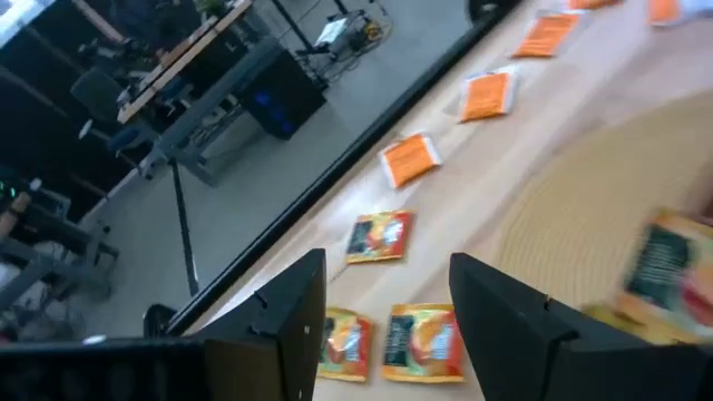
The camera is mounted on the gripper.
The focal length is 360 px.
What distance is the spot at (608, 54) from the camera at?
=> Looks like 382 mm.
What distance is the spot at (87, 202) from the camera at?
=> Looks like 4466 mm.
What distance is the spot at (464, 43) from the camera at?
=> Looks like 528 mm.
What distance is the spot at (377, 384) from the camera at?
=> Looks like 306 mm.
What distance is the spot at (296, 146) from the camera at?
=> Looks like 2607 mm.
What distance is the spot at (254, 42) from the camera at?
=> Looks like 2743 mm.
